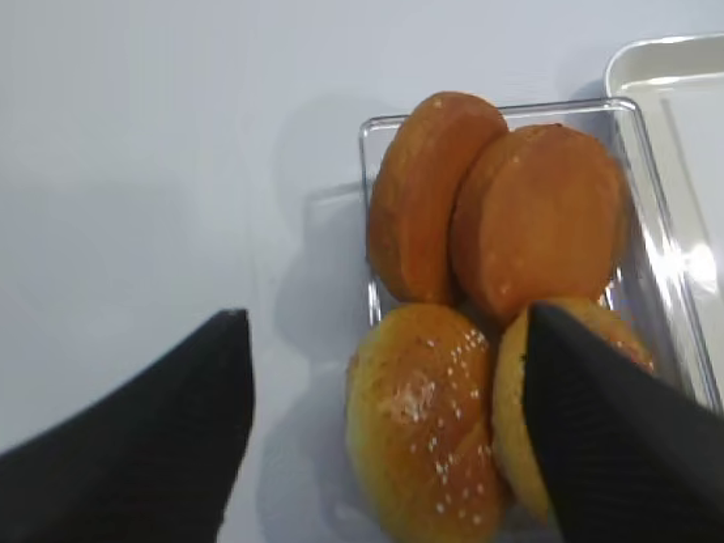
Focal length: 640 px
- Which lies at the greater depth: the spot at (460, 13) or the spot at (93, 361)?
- The spot at (460, 13).
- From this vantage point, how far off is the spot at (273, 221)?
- 34.0 cm.
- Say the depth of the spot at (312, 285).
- 32.8 cm.
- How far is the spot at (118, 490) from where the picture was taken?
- 6.7 cm.
